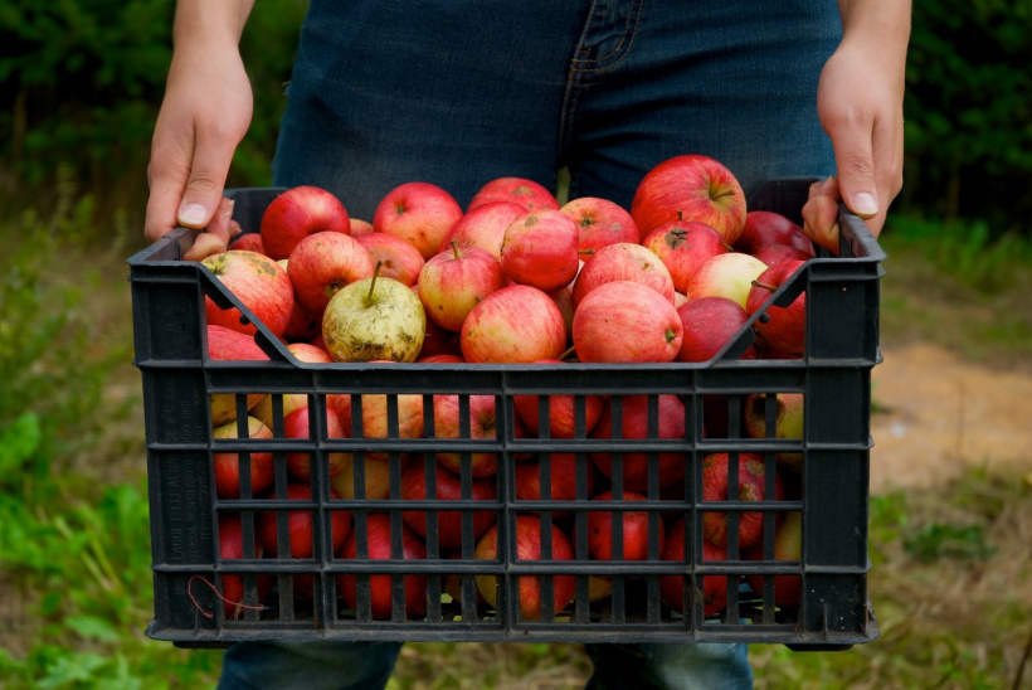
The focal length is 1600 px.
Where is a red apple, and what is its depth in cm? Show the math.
Location: (690, 197)
Endpoints: (634, 193), (744, 200)
Size in the image = √((744 - 634)² + (200 - 193)²) = 110 px
Real size ≈ 7.4 cm
Distance = focal length · real size / size in the image = 1600 · 7.4 / 110 = 107.6 cm
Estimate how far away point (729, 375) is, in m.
0.817
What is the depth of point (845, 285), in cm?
81.1
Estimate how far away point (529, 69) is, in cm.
116.7
